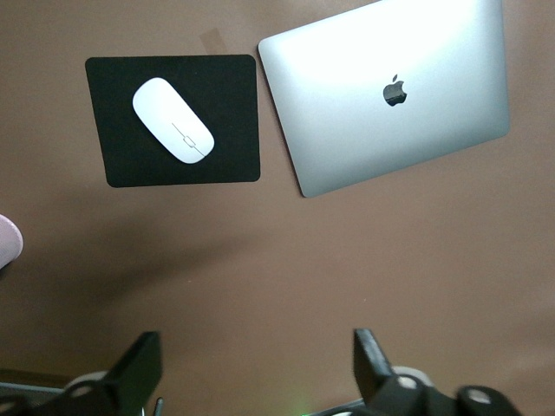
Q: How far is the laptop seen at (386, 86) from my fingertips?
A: 14.9 inches
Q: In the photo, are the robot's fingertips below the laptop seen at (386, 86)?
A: yes
